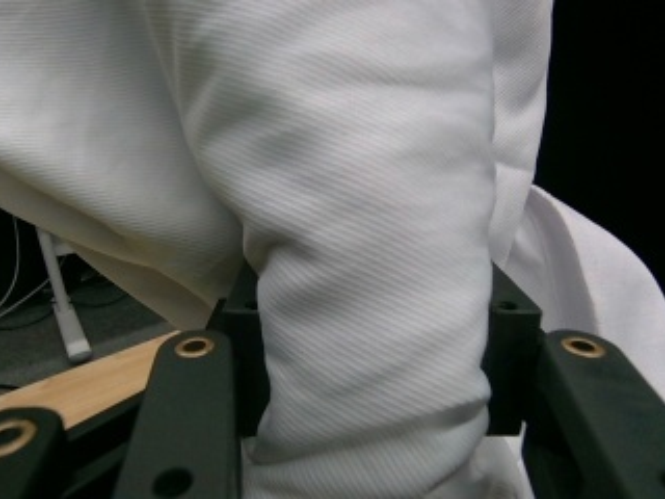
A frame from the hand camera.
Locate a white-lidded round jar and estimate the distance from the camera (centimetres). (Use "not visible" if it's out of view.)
not visible
